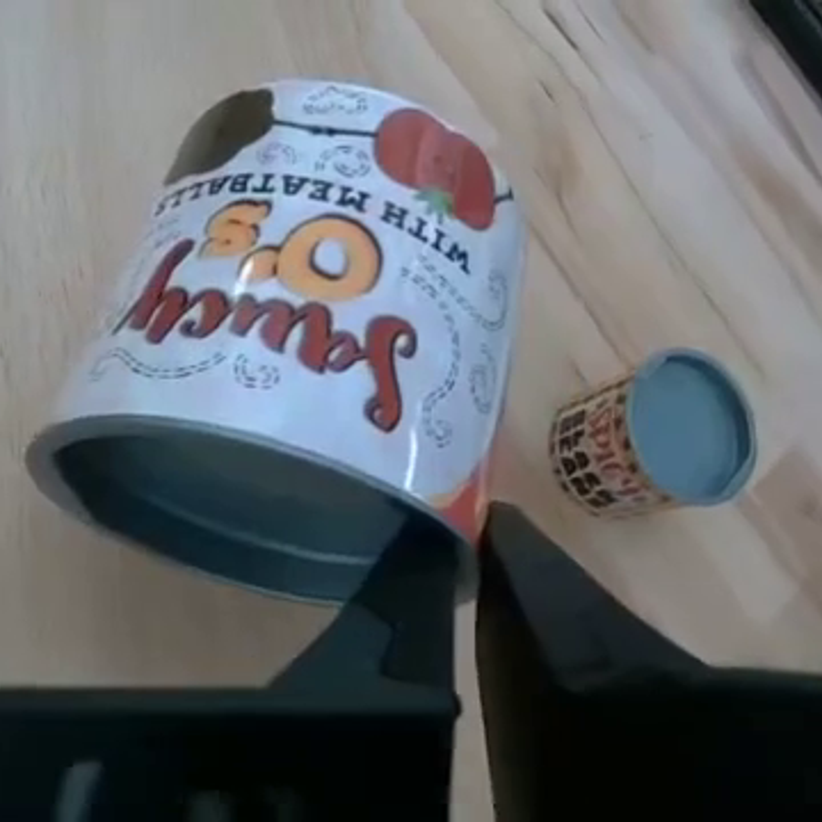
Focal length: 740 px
Need to know how long the can at (270, 430) is before moving on.
a. 4.2 cm
b. 8.9 cm
b. 8.9 cm
Not the length, the width: how wide is the can at (270, 430)?
a. 18.6 cm
b. 10.4 cm
c. 5.8 cm
c. 5.8 cm
